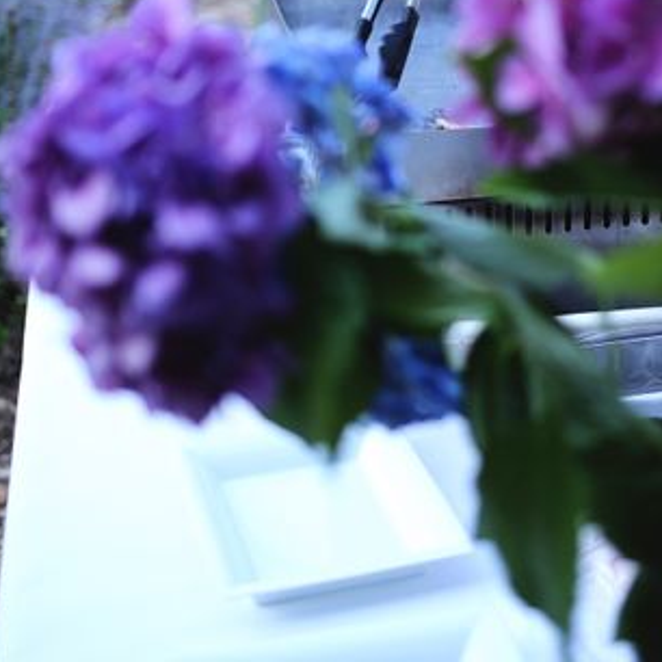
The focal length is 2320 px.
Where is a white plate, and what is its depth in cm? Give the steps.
Location: (323, 513)
Edge pixels: (208, 507), (466, 531)
Size in pixels = sqrt((466 - 208)^2 + (531 - 507)^2) = 259 px
True size: about 26.7 cm
Depth = focal length * true size / size in pixels = 2320 * 26.7 / 259 = 239.2 cm
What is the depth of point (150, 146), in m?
1.510
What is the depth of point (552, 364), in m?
1.580
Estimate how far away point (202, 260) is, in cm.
150.3
